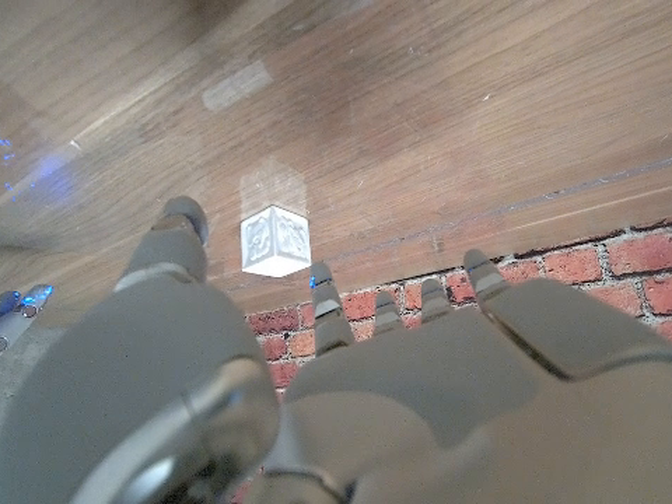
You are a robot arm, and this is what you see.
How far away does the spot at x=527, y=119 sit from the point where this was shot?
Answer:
I'd say 24.0 cm.
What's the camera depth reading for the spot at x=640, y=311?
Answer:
It's 51.0 cm away.
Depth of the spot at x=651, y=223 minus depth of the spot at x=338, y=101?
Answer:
About 31.7 cm further away.
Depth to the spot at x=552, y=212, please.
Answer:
Approximately 43.0 cm.
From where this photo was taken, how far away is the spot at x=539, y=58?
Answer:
Somewhere near 18.8 cm.
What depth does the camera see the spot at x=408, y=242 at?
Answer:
I'd say 48.4 cm.
